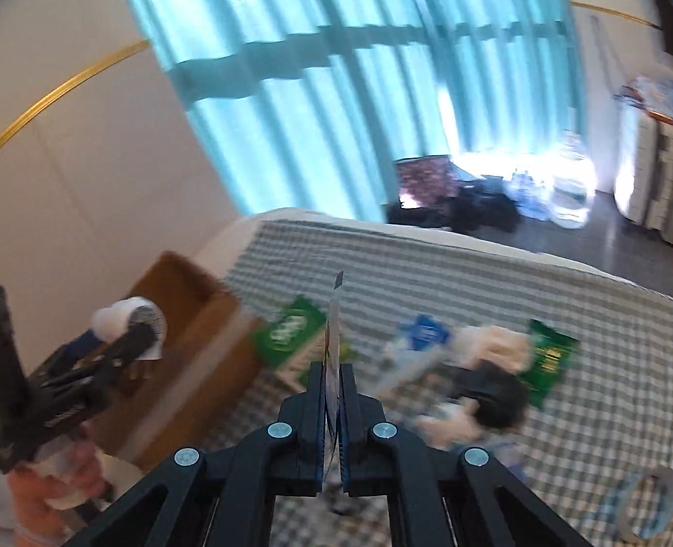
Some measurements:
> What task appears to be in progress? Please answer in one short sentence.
Robotic grippers appear to be picking up assorted items from a table, possibly to place them in a cardboard box.
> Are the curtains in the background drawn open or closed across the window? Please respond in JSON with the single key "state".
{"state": "closed"}
> Tell which is farther away: the spot located at column 494, row 390 or the blue-labelled white tube located at column 419, row 337.
the blue-labelled white tube
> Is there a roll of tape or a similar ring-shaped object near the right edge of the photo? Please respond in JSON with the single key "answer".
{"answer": "yes"}
